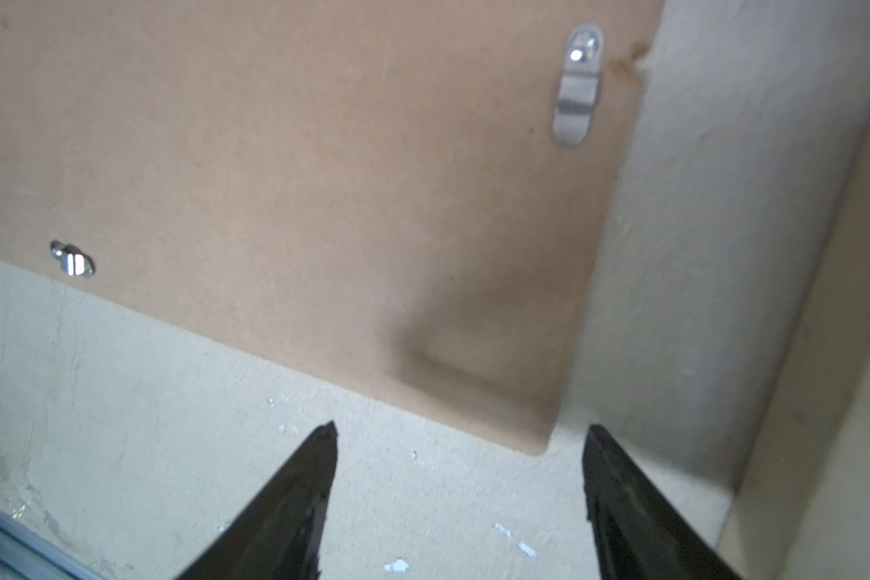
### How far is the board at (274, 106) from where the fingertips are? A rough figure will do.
10 centimetres

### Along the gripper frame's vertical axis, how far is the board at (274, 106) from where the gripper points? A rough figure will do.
7 centimetres up

